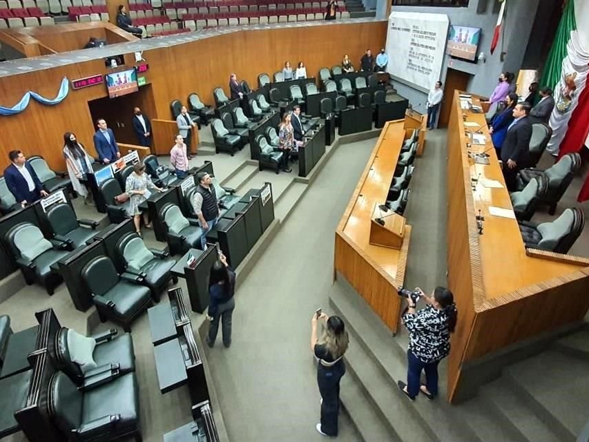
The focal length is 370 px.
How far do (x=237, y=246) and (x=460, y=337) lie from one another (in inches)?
124

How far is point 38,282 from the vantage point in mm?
4633

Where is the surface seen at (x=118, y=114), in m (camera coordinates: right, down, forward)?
(-4.31, -2.61, 9.01)

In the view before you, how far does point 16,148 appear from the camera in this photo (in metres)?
5.81

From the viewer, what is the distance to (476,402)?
10.3ft

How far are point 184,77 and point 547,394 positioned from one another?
911cm

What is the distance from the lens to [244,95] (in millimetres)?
10043

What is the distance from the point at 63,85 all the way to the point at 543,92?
792 centimetres

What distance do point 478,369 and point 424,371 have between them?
536mm

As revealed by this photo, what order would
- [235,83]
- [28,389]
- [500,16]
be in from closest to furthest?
[28,389], [500,16], [235,83]

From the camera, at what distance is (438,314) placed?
286 centimetres

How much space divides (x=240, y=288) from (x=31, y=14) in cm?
929

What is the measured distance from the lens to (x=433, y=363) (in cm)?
305

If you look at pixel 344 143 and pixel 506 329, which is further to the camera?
pixel 344 143

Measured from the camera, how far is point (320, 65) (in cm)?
1359

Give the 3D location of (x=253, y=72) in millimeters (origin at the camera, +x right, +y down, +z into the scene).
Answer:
(-1295, -4682, 11740)

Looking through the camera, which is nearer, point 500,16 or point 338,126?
point 500,16

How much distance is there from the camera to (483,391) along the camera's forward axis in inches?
124

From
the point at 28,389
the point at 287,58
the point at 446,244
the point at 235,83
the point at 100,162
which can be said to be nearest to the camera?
the point at 28,389

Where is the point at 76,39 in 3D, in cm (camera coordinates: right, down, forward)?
(-539, -449, 910)

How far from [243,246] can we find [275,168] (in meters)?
3.05

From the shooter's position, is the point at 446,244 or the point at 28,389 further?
the point at 446,244

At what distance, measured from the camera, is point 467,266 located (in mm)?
3288
